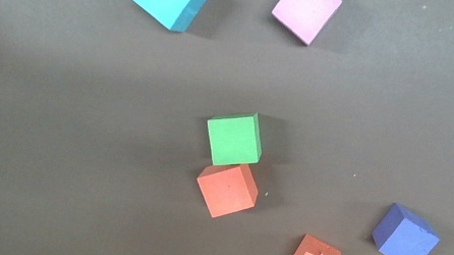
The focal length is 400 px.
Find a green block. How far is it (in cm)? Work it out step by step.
Location: (234, 140)
Edges: (232, 115), (237, 164)
Size in the image = sqrt((237 - 232)^2 + (164 - 115)^2) = 49 px
Actual size ≈ 6.3 cm
Depth = focal length * actual size / size in the image = 400 * 6.3 / 49 = 51.4 cm
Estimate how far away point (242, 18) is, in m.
0.52
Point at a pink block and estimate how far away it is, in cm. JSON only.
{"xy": [307, 4], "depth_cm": 45.6}
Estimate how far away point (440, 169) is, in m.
0.55
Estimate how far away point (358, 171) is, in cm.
56.4
